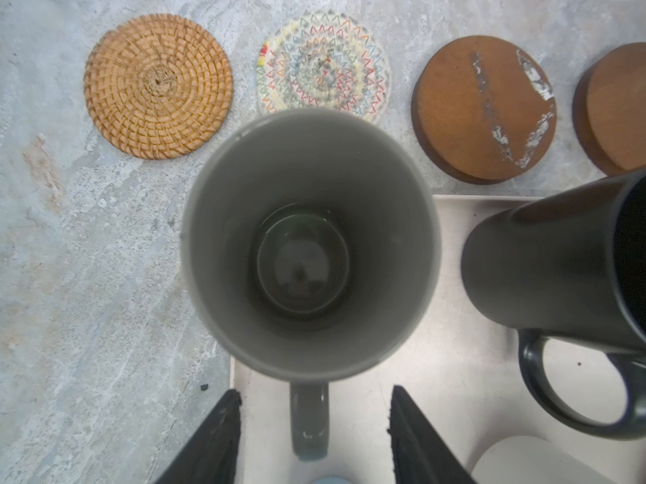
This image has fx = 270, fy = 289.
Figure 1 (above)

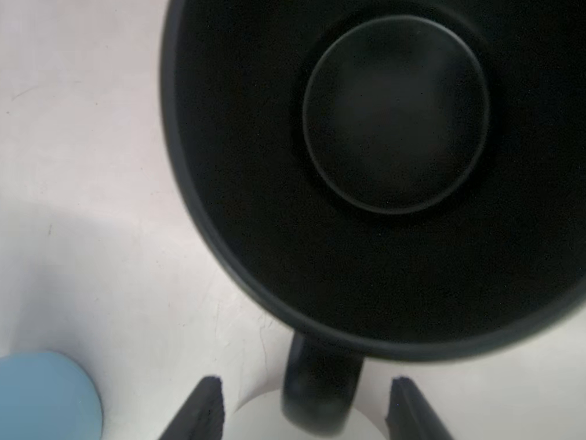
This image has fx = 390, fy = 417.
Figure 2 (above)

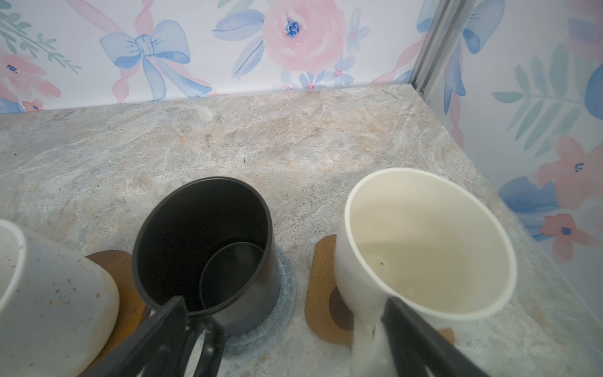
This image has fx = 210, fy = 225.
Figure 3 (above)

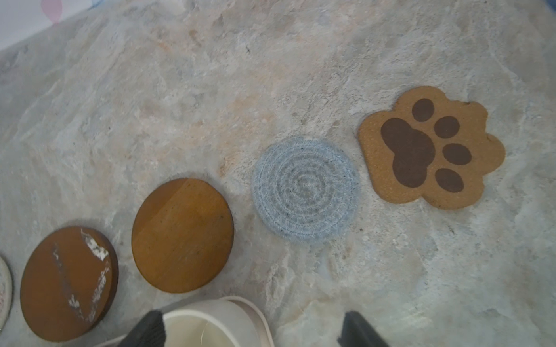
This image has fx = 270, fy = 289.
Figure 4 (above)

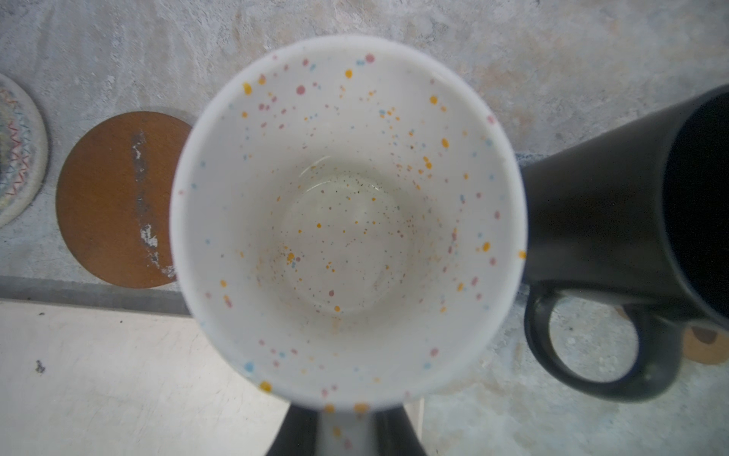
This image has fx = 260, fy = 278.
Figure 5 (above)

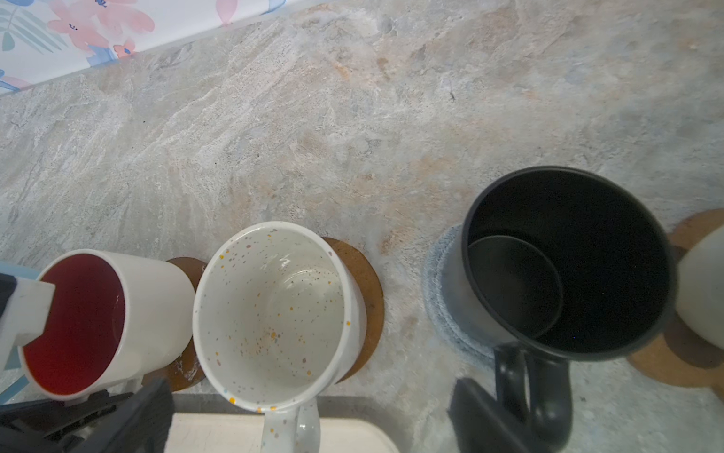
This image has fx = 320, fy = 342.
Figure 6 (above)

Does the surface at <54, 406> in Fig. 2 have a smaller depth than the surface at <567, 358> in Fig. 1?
Yes
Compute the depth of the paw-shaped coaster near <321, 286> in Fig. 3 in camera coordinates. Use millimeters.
196 mm
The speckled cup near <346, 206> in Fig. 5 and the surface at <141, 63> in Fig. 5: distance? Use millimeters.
180 mm
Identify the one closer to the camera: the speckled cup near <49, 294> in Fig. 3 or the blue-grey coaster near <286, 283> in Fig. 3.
The speckled cup
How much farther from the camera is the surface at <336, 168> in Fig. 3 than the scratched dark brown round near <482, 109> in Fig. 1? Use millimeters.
70 mm
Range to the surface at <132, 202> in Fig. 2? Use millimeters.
181 mm
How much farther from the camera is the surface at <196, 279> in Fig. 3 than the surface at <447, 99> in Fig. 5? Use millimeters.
116 mm
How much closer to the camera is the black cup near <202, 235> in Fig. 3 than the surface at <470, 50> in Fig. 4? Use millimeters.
130 mm
